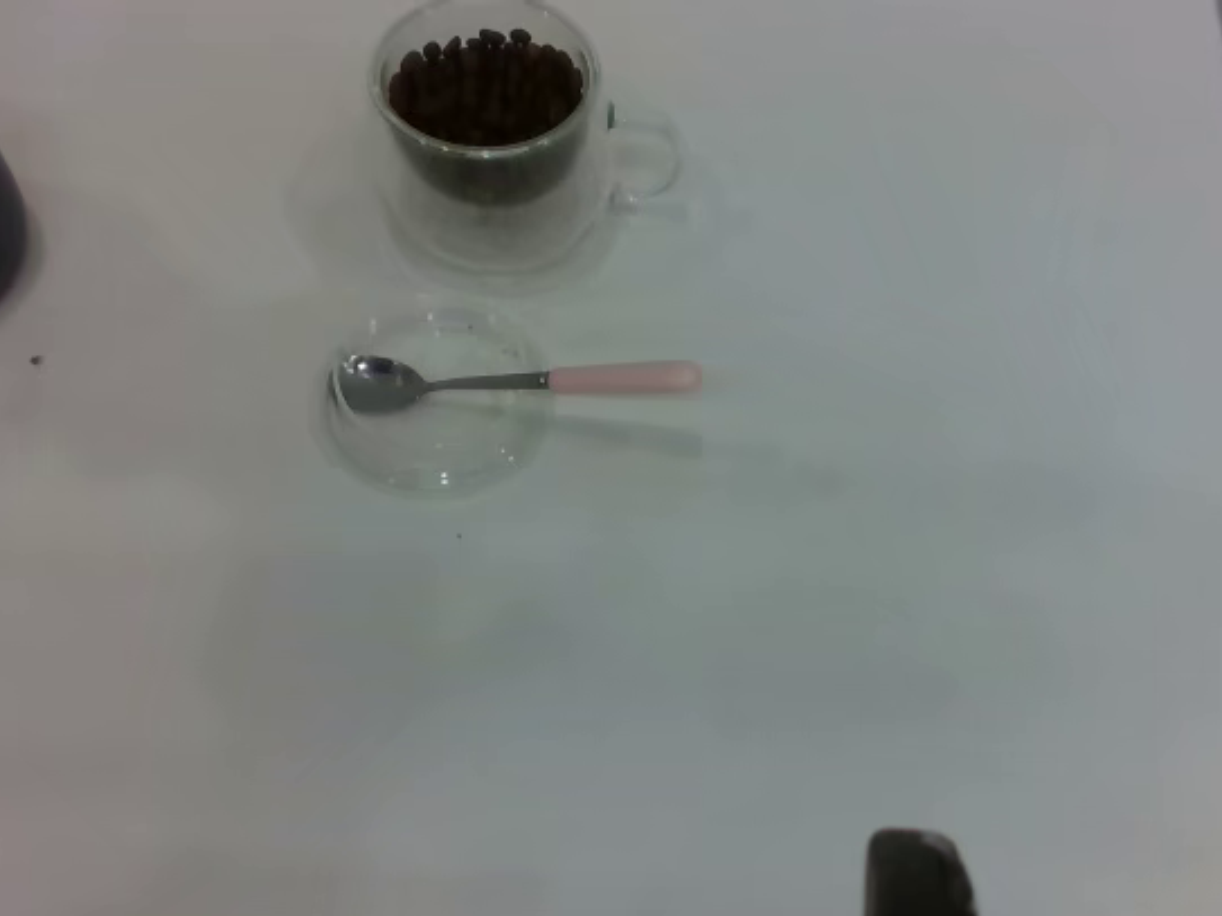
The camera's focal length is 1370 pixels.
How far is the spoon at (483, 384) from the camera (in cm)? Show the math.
Real size ≈ 14.2 cm
Endpoints: (336, 384), (698, 384)
Size in the image = 698 - 336 = 362 px
Distance = focal length · real size / size in the image = 1370 · 14.2 / 362 = 53.7 cm
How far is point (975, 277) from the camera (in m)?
0.588
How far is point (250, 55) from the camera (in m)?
0.617
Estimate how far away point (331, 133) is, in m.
0.599
